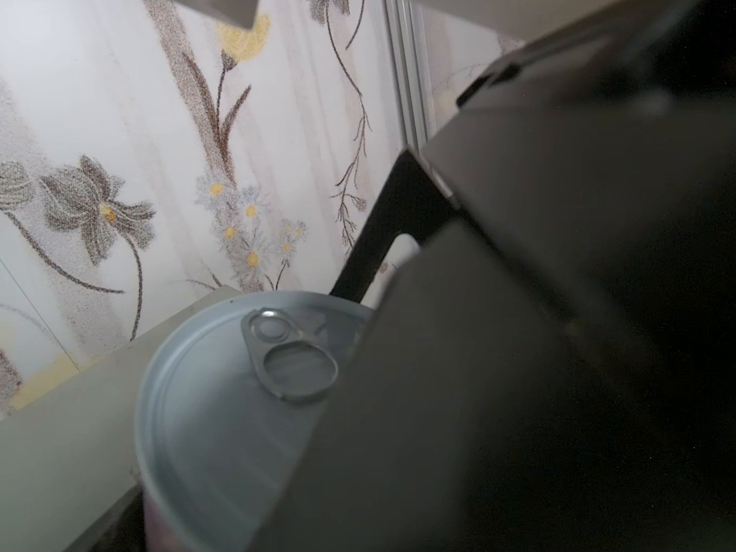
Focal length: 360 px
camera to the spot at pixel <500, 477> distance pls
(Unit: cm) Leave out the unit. 2.9
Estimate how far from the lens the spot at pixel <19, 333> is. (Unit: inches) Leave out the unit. 11.9
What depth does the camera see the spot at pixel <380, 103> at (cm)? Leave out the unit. 63.5
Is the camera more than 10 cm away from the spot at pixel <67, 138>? yes
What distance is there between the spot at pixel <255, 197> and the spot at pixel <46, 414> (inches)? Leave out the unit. 12.8
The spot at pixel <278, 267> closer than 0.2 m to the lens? no
